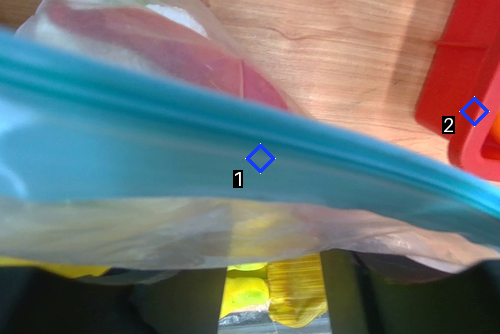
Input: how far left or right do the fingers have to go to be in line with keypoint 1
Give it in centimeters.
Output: 0.3 cm left
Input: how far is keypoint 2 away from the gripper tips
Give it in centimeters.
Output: 13.0 cm
